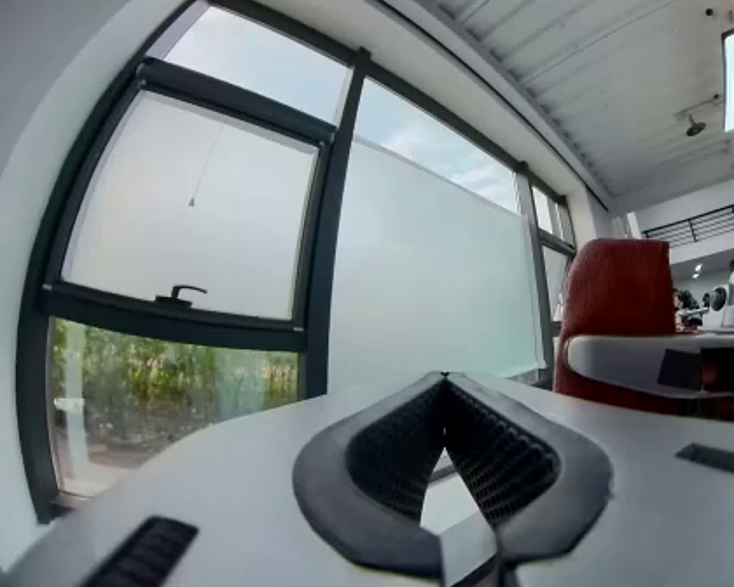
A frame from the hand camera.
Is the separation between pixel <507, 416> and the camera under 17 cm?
yep
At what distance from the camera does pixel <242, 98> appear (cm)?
87.4
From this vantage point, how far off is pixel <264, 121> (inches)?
37.8
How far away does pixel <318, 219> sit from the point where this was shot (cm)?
99.1
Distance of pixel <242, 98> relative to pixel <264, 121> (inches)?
5.1
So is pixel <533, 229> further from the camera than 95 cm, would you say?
yep
